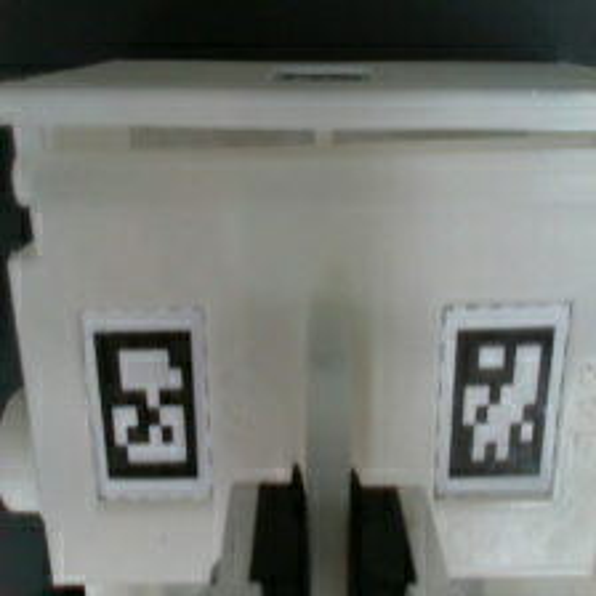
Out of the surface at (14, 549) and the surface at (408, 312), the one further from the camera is the surface at (14, 549).
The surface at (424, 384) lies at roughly 124 mm from the camera.
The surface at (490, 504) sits 131 mm from the camera.
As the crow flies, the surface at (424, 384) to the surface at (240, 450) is 56 mm.
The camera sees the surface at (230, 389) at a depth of 125 mm.
